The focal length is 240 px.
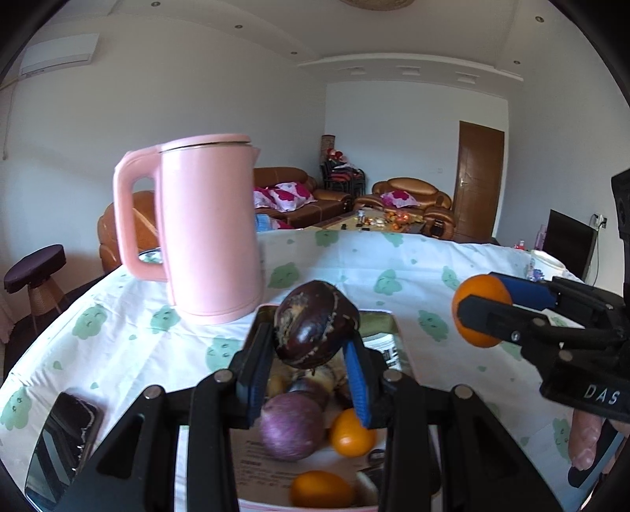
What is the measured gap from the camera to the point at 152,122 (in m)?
1.653

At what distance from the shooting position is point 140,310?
286 mm

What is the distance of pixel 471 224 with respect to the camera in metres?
3.520

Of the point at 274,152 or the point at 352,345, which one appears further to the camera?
the point at 274,152

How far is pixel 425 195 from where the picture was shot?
339.7cm

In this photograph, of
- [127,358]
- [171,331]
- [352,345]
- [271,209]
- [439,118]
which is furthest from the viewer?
[439,118]

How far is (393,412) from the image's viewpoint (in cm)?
6.1

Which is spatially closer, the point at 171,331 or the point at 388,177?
the point at 171,331

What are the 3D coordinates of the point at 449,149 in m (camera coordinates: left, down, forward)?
(-2.449, -2.079, 3.266)

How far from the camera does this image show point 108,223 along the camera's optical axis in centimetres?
120.3

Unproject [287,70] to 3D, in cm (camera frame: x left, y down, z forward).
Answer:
(33.7, -320.2, 288.8)

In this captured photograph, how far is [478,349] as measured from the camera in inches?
9.59

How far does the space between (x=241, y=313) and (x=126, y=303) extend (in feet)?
0.600

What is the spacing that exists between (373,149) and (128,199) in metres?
4.532

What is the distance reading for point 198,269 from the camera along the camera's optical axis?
0.265 metres

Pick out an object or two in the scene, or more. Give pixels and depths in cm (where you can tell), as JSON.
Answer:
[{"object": "dark purple passion fruit", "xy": [315, 325], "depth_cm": 9.7}, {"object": "lighter purple passion fruit", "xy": [291, 427], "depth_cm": 12.8}, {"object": "tall pink kettle", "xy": [209, 229], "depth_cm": 25.1}, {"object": "patterned tablecloth", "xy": [394, 284], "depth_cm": 39.7}, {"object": "fruit box", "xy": [384, 325], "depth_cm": 25.3}, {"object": "black phone", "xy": [63, 441]}]

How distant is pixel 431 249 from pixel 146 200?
1334 mm

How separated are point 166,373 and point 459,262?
1.735 feet
